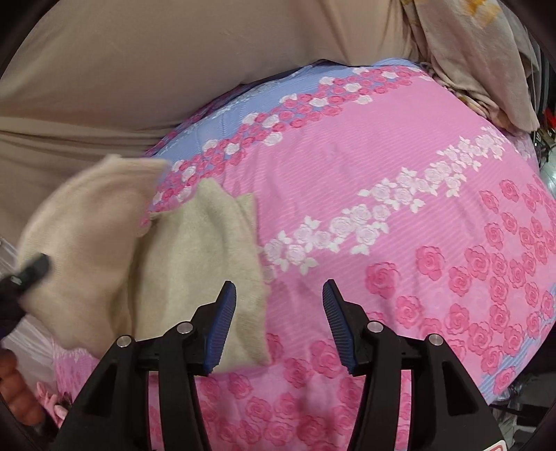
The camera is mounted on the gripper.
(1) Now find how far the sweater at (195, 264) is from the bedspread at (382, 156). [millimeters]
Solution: 284
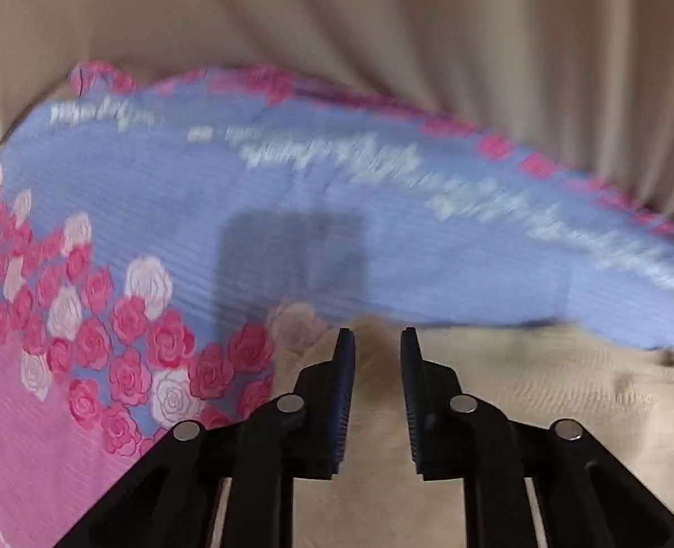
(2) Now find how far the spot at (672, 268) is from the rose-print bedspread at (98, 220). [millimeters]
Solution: 533
